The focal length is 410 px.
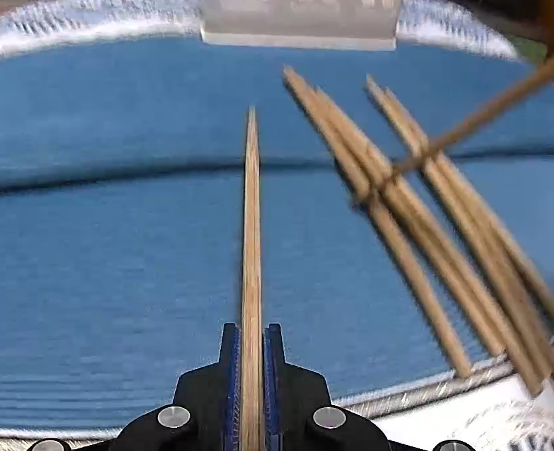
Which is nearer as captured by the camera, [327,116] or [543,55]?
[327,116]

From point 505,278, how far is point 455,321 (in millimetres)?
42

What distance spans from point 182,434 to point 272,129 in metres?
0.20

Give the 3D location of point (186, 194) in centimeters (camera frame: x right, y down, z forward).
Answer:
(-4.9, -1.7, 21.6)

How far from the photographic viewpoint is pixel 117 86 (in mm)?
270

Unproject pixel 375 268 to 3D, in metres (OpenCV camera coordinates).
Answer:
(0.049, 0.021, 0.197)

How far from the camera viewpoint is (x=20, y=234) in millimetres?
183

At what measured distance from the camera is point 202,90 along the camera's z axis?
10.80 inches

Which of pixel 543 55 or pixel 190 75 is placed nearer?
pixel 190 75

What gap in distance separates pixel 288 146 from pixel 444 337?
0.455 feet

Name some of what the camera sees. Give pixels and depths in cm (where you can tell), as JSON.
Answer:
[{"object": "wooden chopstick", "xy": [250, 228]}, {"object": "blue mat", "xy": [51, 254], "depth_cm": 17.9}]

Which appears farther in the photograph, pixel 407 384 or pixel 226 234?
pixel 226 234

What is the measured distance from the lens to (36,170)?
0.20 meters

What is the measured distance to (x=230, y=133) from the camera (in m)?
0.24

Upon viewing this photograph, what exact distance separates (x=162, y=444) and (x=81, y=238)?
147 mm

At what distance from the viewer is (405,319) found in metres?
0.18

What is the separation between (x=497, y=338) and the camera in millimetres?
172

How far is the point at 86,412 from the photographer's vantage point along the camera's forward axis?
13.3 cm
